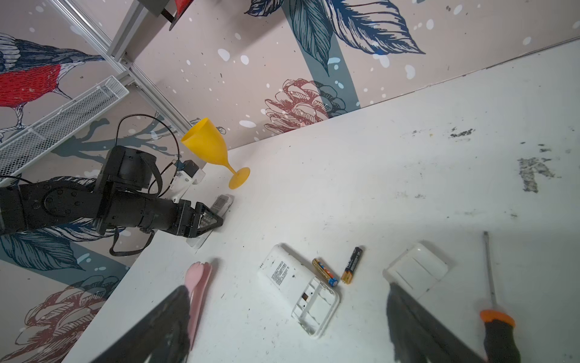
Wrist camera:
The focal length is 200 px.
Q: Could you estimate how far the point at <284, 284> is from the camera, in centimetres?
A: 27.2 centimetres
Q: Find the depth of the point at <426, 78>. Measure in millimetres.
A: 413 millimetres
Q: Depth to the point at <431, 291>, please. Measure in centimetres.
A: 20.1 centimetres
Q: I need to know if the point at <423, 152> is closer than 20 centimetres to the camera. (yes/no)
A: no
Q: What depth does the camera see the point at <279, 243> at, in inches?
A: 13.5 inches
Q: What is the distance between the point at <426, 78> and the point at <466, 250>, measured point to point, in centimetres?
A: 34.7 centimetres
